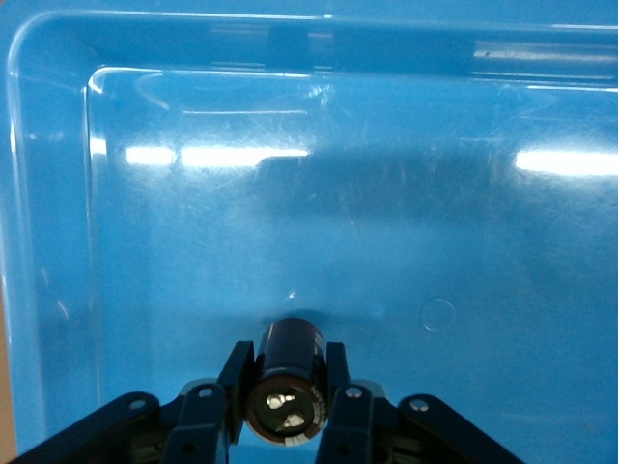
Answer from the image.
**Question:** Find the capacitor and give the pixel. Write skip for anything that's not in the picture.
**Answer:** (289, 350)

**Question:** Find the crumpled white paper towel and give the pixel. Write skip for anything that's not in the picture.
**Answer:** skip

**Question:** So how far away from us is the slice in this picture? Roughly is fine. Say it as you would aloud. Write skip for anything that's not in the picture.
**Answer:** skip

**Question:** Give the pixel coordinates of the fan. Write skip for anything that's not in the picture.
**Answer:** skip

